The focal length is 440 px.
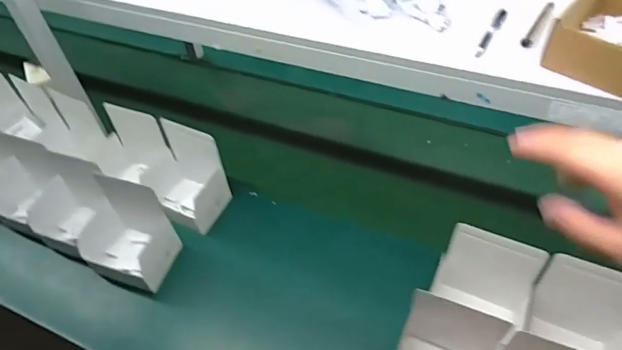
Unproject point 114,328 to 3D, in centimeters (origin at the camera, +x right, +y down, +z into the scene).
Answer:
(-38.0, 29.5, 87.5)

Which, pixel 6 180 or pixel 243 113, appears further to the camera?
pixel 243 113

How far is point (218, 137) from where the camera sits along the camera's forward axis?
1067mm

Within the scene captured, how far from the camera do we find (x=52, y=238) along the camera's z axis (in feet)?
3.211

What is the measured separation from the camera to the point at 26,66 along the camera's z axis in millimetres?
1366

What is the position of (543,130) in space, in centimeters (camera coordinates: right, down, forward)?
(18.9, -3.6, 35.2)

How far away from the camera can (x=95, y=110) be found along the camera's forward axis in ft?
3.394

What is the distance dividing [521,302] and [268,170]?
1.965 feet

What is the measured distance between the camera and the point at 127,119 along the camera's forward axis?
3.495 feet

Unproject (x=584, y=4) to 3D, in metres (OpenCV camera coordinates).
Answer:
(0.403, -0.252, 0.630)

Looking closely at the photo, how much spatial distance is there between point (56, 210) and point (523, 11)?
102.8 centimetres

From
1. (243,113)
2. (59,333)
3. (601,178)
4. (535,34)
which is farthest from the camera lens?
(243,113)

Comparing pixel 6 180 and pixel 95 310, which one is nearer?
pixel 95 310

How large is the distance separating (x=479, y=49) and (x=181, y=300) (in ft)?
2.385

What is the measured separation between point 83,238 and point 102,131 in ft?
0.897

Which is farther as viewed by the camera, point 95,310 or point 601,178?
point 95,310

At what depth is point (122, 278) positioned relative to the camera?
36.97 inches

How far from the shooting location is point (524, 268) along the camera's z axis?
0.731m

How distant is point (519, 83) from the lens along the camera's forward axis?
587 mm

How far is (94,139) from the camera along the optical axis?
1.057 metres

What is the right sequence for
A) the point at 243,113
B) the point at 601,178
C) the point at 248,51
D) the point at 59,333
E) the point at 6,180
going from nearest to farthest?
the point at 601,178, the point at 248,51, the point at 59,333, the point at 6,180, the point at 243,113

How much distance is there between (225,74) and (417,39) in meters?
0.894

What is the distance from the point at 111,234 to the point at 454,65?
2.519 ft
